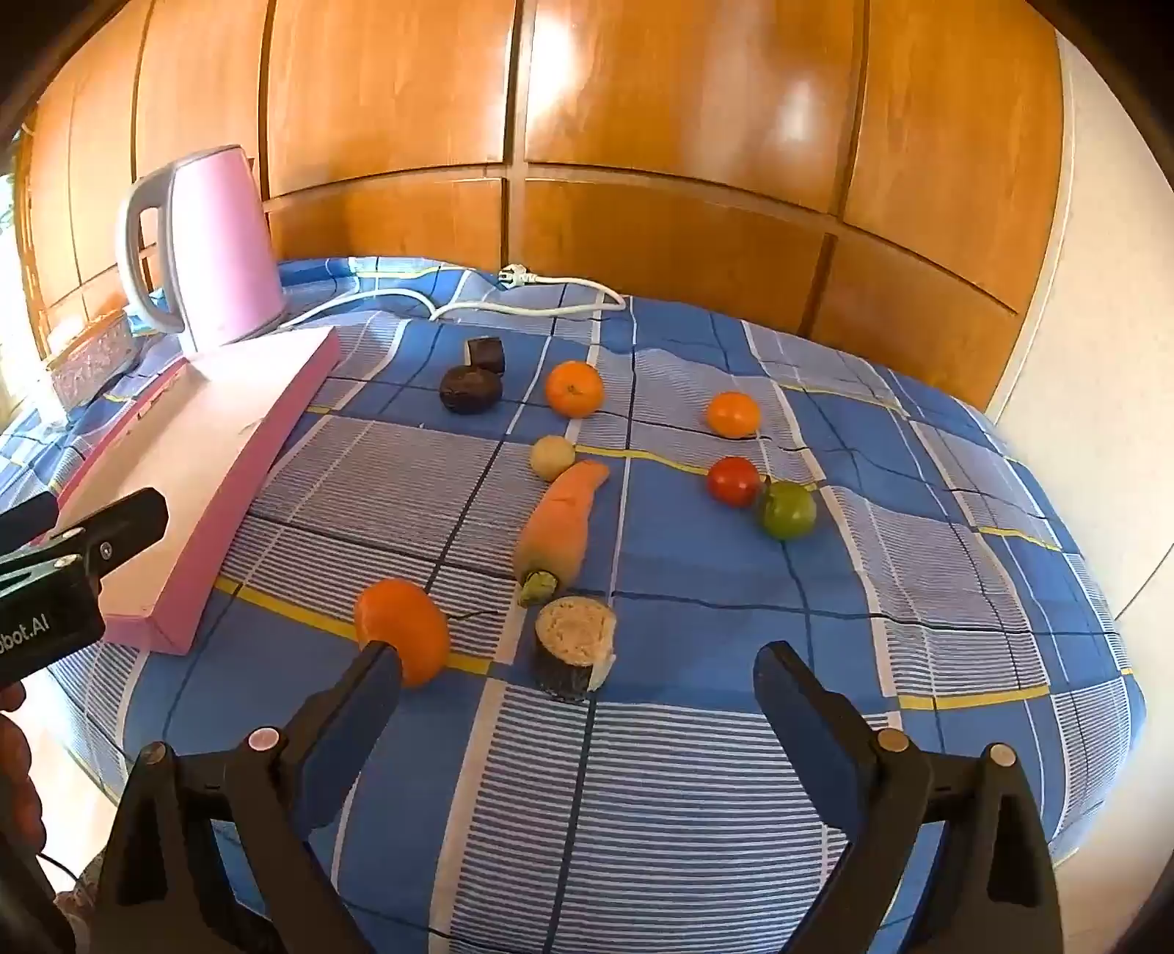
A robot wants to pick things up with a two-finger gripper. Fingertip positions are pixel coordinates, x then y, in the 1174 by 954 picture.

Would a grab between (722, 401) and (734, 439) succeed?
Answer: Yes

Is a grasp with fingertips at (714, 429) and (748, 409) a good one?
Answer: Yes

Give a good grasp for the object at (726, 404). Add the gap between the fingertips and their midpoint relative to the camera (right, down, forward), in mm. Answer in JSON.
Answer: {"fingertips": [[698, 410], [765, 426]], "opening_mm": 51, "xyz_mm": [111, -66, 303]}

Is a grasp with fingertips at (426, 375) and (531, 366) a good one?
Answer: Yes

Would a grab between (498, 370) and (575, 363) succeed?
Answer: No

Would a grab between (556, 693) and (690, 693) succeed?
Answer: No

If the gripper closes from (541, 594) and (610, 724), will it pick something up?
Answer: No

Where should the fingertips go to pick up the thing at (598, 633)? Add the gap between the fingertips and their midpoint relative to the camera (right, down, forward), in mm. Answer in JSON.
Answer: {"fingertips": [[506, 652], [638, 659]], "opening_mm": 50, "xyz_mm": [-2, 55, 164]}

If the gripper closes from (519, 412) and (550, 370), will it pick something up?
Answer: No

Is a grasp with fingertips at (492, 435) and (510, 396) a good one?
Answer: No

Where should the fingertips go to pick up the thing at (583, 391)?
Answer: [[515, 402], [626, 390]]

